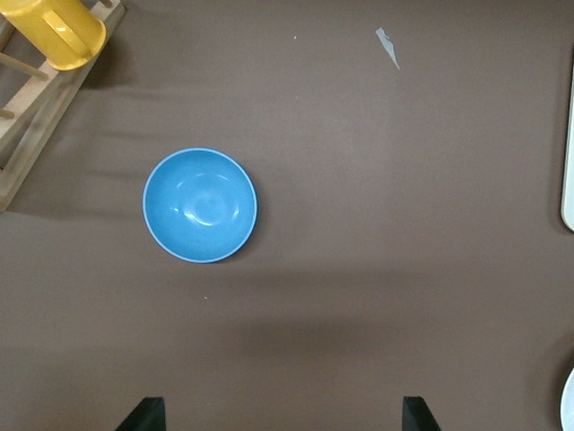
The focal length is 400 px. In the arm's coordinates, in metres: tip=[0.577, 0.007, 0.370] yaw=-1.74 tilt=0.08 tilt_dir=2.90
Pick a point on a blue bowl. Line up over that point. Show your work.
Blue bowl: at (199, 197)
Spot straight below the gripper: (304, 252)
Gap right in the picture ≈ -0.131 m
Gap up in the picture ≈ 0.076 m
Picture right, in the arm's axes = (cos(yaw), sin(yaw)) = (cos(-1.74), sin(-1.74)) = (-0.168, -0.986)
Picture up, in the arm's axes = (-sin(yaw), cos(yaw)) = (0.986, -0.168)
Move = gap right · picture right + gap up · picture up = -0.131 · (-0.168, -0.986) + 0.076 · (0.986, -0.168) = (0.097, 0.116) m
Goal = tip + move = (0.577, 0.007) + (0.097, 0.116) = (0.674, 0.123) m
Length of the move = √(0.097² + 0.116²) = 0.151 m
Lined up to begin with (within 0.02 m)? 0.151 ≥ 0.02, so no
